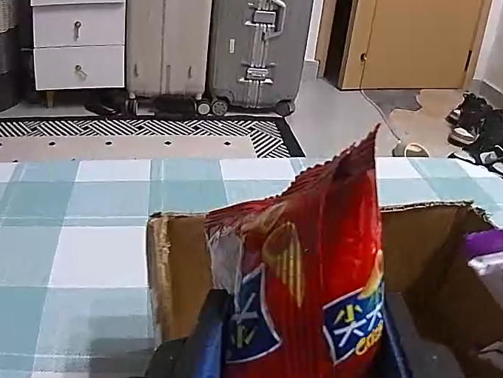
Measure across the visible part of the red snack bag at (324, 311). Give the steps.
True size ≈ 3.4 cm
Opposite edges: (233, 308), (381, 313)
Size in pixels = √((381 - 233)² + (313 - 308)²) = 148 px
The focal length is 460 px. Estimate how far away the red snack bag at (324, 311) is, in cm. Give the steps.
Distance = focal length · true size / size in pixels = 460 · 3.4 / 148 = 10.6 cm
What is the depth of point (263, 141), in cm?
208.3
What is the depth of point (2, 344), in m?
0.305
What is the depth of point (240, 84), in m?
2.288
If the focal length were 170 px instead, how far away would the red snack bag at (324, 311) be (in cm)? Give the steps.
Distance = focal length · true size / size in pixels = 170 · 3.4 / 148 = 3.9 cm
